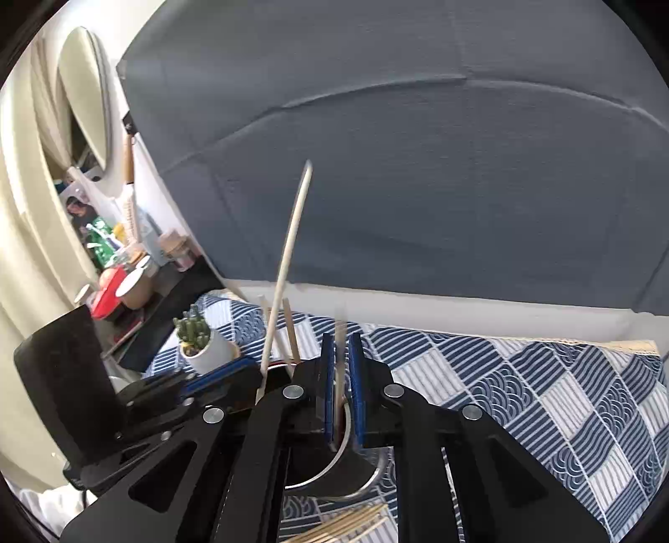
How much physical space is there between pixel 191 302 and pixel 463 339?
0.597 metres

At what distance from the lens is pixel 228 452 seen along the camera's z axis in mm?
61

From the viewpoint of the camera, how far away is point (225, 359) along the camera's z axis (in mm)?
380

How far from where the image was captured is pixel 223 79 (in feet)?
0.820

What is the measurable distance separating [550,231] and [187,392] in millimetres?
395

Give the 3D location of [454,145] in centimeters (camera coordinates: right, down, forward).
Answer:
(12.8, -14.0, 22.3)

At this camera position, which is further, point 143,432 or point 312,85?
point 312,85

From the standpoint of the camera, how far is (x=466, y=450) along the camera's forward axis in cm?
5.4

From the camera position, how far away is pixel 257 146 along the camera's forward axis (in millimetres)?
316

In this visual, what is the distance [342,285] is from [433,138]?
0.977ft

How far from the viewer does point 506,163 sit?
209mm

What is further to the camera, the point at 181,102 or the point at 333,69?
the point at 181,102

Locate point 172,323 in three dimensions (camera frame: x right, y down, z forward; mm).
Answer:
(-387, 111, 527)

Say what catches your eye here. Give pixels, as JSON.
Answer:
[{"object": "blue patterned desk", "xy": [543, 397]}]

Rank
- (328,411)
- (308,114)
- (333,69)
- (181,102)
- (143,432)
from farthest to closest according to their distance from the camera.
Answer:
(181,102), (308,114), (333,69), (143,432), (328,411)

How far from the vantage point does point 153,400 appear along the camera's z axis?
136 millimetres

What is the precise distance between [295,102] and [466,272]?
12.61 inches

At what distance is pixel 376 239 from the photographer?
1.174 ft
